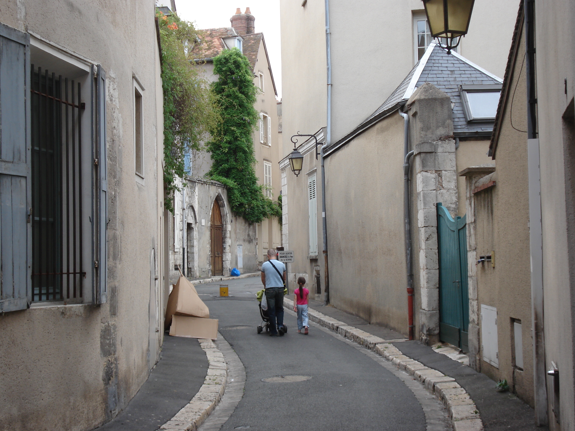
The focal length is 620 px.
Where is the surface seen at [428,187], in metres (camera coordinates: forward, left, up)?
(9.45, -2.14, 0.43)

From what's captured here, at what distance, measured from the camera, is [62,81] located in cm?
522

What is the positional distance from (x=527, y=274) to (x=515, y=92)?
5.55 feet

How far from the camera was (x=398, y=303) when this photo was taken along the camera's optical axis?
34.6ft

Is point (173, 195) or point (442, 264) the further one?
point (173, 195)

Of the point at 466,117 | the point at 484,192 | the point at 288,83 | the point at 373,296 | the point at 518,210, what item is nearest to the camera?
the point at 518,210

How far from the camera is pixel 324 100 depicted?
16.8 meters

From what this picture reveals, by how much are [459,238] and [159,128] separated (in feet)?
16.6

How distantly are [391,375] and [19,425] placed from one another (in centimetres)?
478

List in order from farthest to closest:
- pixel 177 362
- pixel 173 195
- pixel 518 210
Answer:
pixel 173 195 > pixel 177 362 > pixel 518 210

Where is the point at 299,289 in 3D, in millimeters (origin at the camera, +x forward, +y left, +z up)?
(11489, -224, -1375)

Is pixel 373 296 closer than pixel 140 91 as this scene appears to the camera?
No

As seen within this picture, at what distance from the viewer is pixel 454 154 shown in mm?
9546

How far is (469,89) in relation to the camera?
1048cm

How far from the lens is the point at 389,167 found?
10.9 metres

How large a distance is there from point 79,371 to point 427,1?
15.3 ft

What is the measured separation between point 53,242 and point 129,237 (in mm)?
1148

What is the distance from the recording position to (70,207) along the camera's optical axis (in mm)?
5112

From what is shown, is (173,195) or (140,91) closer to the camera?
(140,91)

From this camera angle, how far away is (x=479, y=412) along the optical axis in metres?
5.53

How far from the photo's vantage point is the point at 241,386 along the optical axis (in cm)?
740

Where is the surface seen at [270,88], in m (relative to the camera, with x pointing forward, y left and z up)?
(39.51, 1.05, 8.06)

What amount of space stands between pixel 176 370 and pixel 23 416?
3.38m
